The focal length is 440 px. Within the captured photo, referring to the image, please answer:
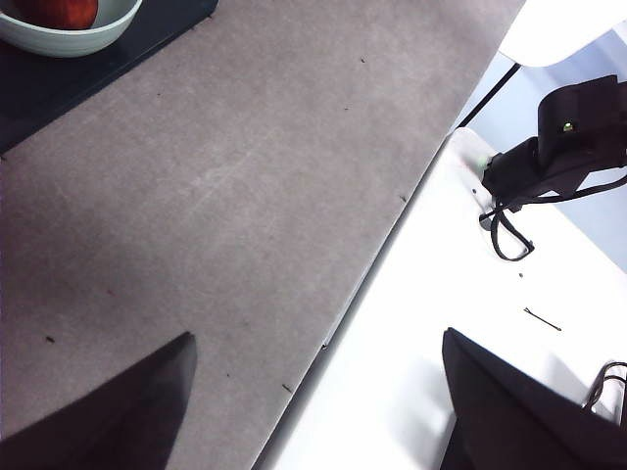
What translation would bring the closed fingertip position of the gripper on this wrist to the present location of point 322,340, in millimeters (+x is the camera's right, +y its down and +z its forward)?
(1, 54, 231)

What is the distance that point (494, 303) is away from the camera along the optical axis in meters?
0.46

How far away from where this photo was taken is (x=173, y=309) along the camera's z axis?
1.012ft

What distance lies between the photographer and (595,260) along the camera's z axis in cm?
56.9

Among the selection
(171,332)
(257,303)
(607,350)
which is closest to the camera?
(171,332)

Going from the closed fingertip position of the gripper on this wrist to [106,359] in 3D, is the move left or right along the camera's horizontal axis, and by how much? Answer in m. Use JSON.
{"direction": "left", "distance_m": 0.135}

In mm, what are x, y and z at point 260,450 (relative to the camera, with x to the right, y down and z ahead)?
(-42, 148, 306)

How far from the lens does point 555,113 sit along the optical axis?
40.4cm

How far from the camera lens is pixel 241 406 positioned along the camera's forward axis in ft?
1.01

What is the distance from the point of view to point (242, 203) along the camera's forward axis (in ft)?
1.18

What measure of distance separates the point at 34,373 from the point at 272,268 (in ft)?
0.55

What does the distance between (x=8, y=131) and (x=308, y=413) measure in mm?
282

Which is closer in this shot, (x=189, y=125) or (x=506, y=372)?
(x=506, y=372)

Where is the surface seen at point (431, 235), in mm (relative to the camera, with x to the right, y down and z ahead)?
(111, 0, 447)

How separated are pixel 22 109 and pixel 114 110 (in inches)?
2.29

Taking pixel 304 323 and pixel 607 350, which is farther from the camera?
pixel 607 350

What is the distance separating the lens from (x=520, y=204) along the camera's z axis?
0.49 m

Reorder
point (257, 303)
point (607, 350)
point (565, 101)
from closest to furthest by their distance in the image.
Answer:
1. point (257, 303)
2. point (565, 101)
3. point (607, 350)

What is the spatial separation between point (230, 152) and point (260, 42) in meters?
0.13

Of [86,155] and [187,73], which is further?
[187,73]

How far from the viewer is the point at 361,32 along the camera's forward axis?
0.50 metres

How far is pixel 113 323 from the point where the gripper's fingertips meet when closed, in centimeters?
21.5

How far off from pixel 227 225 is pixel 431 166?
0.814ft

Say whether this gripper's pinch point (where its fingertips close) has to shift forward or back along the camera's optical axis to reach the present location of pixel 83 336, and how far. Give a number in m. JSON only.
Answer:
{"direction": "forward", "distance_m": 0.155}

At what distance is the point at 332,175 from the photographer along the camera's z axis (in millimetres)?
413

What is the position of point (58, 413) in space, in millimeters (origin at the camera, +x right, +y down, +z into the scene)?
(-48, 32, 81)
